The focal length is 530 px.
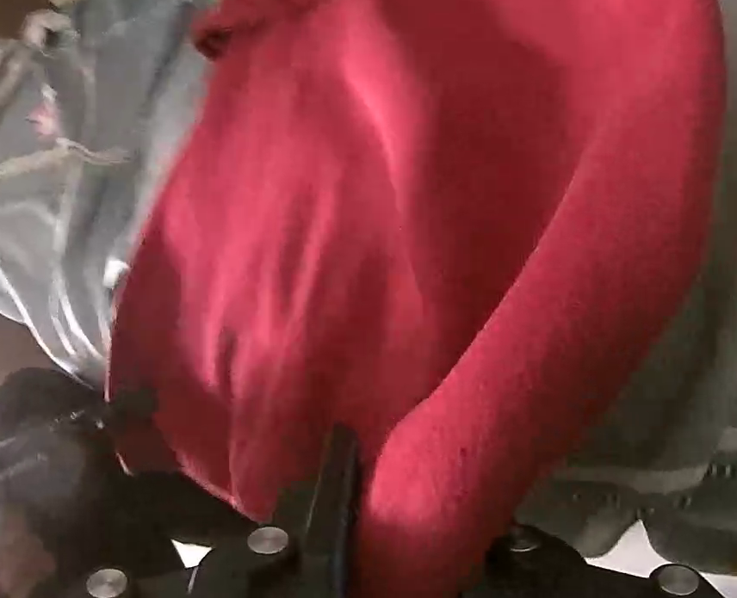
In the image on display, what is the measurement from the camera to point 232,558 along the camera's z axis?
0.243ft

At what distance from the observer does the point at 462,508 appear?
79 millimetres

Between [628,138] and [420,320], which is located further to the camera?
[420,320]

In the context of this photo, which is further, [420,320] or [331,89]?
[331,89]

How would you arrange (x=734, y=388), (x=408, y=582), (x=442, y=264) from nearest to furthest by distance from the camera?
(x=408, y=582) < (x=734, y=388) < (x=442, y=264)

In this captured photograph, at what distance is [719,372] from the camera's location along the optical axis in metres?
0.109

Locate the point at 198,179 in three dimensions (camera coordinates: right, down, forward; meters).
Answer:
(-0.095, -0.066, 0.279)

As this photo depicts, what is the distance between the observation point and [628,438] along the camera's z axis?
0.403 ft

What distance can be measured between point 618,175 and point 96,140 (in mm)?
471

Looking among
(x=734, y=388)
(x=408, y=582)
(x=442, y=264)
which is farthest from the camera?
(x=442, y=264)

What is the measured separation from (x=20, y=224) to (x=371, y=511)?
18.82 inches

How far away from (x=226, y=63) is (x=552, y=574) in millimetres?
373

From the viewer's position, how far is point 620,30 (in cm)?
14.2

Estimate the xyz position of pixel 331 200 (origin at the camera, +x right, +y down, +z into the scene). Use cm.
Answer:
(-1.4, -3.8, 20.2)

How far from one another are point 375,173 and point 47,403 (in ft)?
0.584

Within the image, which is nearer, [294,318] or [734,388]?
[734,388]

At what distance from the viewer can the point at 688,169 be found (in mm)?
89

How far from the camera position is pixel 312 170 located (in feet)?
0.720

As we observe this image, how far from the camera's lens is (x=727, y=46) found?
12.1cm

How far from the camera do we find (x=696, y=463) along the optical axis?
0.360 feet

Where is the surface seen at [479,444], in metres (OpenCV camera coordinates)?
(0.018, 0.024, 0.083)

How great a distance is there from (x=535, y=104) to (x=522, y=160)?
22 mm

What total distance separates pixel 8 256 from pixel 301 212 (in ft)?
1.210
